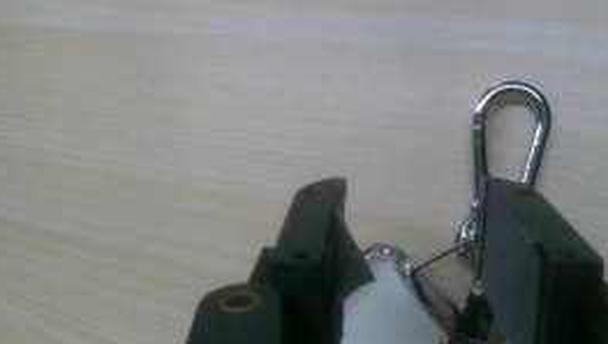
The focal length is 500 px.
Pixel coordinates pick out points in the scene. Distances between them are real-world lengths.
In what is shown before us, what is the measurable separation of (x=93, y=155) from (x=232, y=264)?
73mm

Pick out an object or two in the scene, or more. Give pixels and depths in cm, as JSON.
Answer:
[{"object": "shiny tag", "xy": [375, 333], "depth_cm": 13.8}, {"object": "snap hook", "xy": [512, 135], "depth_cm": 14.1}]

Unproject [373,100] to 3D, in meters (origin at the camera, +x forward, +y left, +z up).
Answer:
(0.159, -0.022, 0.023)

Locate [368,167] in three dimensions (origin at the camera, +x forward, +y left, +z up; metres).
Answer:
(0.158, -0.021, 0.001)

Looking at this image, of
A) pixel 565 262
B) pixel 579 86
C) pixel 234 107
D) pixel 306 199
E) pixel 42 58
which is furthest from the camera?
pixel 42 58

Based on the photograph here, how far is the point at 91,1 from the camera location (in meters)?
0.211

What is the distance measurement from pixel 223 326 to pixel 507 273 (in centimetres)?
5.0

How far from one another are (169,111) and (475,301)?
0.125m

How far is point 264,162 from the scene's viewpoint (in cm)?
17.2

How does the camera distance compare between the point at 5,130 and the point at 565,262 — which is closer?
the point at 565,262

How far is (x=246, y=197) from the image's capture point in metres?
0.174

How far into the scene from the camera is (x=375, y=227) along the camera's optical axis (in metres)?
0.155

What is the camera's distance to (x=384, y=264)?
14.0 cm

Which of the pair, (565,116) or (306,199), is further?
(565,116)

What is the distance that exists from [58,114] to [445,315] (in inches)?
6.60

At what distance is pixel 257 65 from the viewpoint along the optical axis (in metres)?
0.177

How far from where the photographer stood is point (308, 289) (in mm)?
73

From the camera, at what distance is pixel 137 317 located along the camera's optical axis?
188 millimetres
